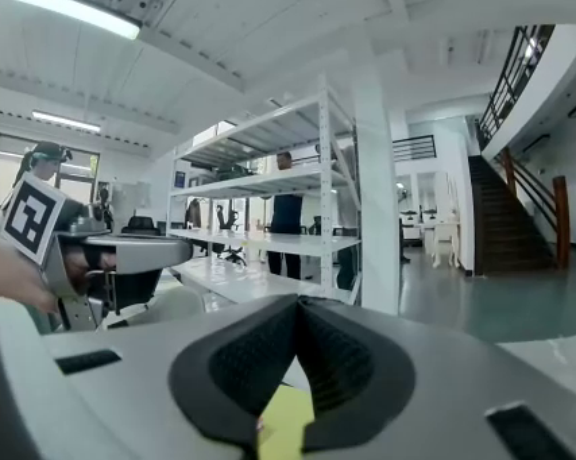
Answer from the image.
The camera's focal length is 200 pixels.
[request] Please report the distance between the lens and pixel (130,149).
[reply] 414.1 cm
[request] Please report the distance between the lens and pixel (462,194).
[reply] 246.1 cm
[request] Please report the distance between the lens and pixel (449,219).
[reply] 298.9 cm
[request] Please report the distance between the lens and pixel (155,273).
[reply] 20.7 cm
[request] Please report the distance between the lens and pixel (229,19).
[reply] 117.7 cm
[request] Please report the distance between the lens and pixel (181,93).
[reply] 230.7 cm
